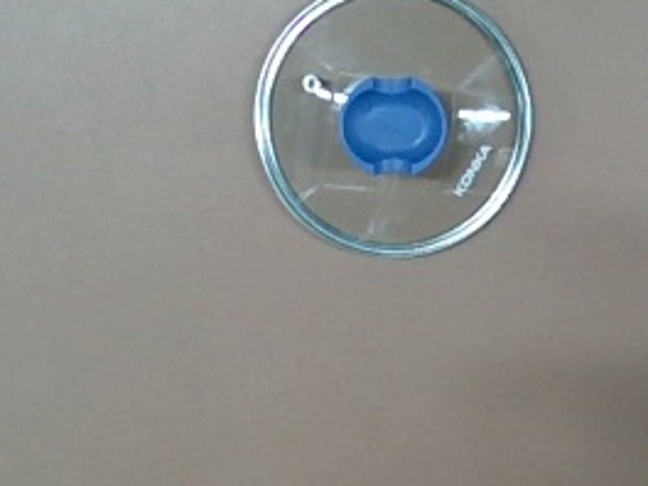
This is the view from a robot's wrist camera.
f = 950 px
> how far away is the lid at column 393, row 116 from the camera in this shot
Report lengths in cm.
approx. 55.4 centimetres
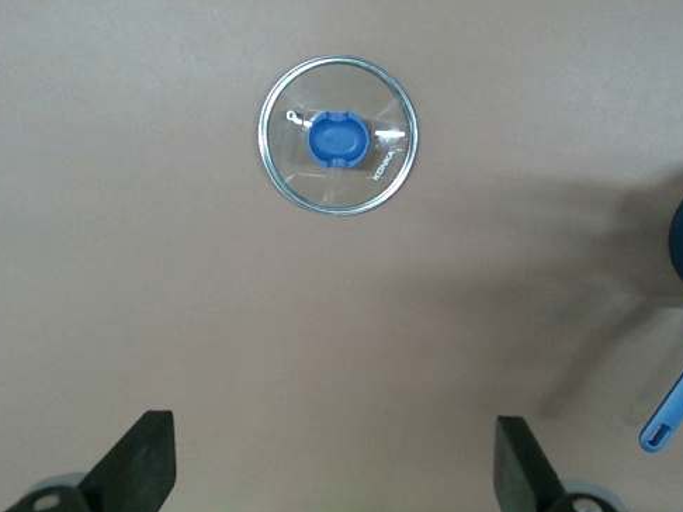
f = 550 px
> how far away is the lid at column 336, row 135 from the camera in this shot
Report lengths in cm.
approx. 54.5 centimetres
